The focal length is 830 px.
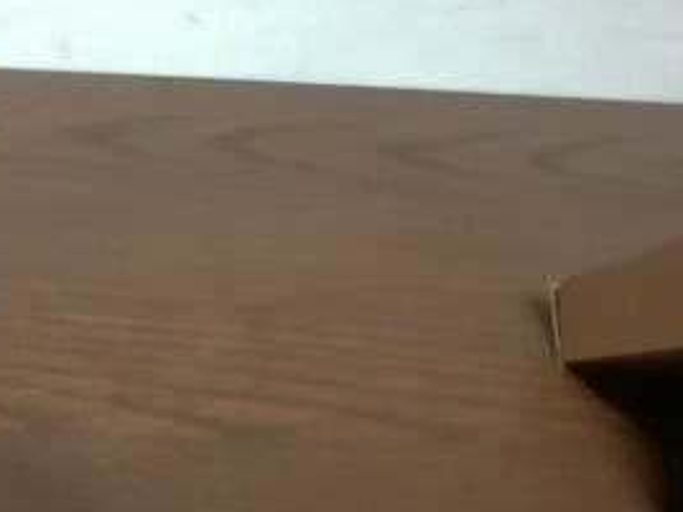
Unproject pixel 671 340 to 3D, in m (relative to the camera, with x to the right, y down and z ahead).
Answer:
(0.114, 0.030, 0.320)

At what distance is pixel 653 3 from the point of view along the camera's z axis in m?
0.608

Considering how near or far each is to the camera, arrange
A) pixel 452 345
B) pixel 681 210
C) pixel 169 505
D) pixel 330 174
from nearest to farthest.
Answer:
pixel 169 505
pixel 452 345
pixel 330 174
pixel 681 210

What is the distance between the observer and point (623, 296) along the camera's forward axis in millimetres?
351

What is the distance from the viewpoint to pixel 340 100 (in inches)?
23.39

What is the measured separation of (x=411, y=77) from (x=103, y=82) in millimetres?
217

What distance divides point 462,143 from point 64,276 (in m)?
0.292

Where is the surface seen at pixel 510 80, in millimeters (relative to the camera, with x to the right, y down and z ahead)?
(115, -124, 624)

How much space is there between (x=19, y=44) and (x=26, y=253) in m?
0.221

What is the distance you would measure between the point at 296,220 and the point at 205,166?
2.86 inches

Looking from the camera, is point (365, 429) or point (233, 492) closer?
point (233, 492)

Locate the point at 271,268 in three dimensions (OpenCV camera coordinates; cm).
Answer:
(-3.7, 0.6, 41.6)

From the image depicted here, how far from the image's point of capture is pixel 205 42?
22.23 inches

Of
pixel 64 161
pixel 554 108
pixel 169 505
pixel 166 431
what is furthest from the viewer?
pixel 554 108

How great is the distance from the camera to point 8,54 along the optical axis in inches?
21.44

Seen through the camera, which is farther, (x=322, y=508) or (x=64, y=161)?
(x=64, y=161)

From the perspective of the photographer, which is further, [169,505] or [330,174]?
[330,174]

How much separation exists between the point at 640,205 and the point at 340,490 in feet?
1.019

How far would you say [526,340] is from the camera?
40.6 cm

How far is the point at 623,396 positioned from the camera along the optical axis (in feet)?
1.267

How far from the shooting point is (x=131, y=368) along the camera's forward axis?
340mm

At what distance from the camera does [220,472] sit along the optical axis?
0.304 meters

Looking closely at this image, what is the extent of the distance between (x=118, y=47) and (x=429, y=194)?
23.5cm
